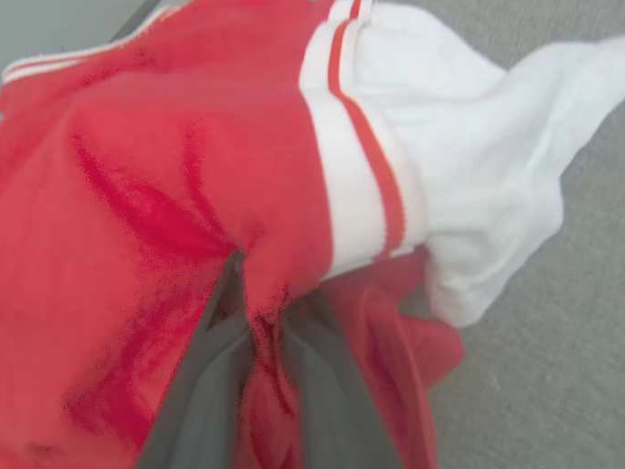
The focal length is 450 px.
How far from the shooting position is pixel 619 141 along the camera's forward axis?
183mm

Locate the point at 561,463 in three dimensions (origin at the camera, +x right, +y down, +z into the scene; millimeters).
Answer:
(81, 75, 146)

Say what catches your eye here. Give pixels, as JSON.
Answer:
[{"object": "garment", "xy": [93, 215]}]

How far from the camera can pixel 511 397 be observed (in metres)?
0.153

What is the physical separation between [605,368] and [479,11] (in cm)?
16.5

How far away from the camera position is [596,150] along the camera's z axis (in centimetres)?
18.1

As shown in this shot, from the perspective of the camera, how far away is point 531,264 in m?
0.167

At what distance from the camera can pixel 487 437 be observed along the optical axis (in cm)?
15.0

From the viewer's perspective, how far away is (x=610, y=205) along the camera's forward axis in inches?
6.82

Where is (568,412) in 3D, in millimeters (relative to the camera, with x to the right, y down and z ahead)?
(85, 60, 151)

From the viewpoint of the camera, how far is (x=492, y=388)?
155mm

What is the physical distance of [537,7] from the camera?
21.1 centimetres
